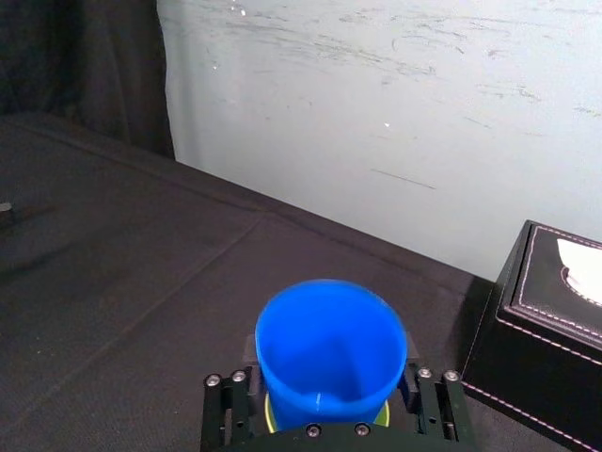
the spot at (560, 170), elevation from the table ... 44 millimetres
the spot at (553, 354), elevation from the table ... 77 millimetres
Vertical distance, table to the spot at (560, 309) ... 96 millimetres
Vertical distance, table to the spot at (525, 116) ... 106 millimetres
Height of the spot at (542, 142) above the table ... 76 millimetres
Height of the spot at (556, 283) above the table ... 95 millimetres
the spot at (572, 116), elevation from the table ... 119 millimetres
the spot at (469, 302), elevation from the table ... 0 millimetres
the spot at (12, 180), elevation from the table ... 0 millimetres
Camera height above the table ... 265 millimetres
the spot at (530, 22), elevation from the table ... 219 millimetres
